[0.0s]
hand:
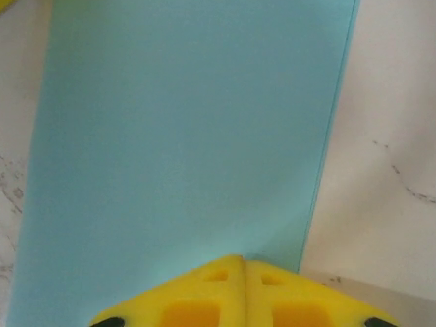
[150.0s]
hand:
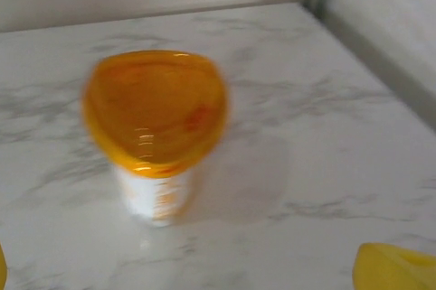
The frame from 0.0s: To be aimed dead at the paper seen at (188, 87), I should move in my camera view up.
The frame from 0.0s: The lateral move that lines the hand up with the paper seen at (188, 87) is 13 mm left.
